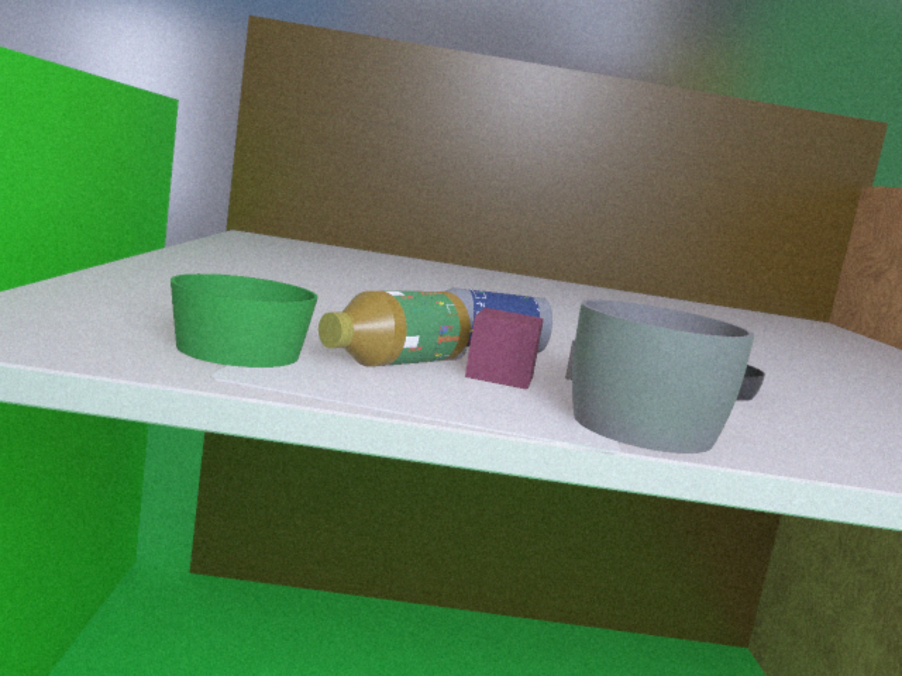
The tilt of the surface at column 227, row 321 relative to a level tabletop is 80°.
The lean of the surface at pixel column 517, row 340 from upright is 0°.
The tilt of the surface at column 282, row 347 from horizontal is 79°.
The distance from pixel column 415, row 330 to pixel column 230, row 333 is 6 inches.
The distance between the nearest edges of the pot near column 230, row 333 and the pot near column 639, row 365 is 8 inches.
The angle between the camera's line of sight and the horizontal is 11°.
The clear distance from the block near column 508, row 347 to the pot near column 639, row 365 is 2 inches.
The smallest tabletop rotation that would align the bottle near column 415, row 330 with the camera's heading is 41°.
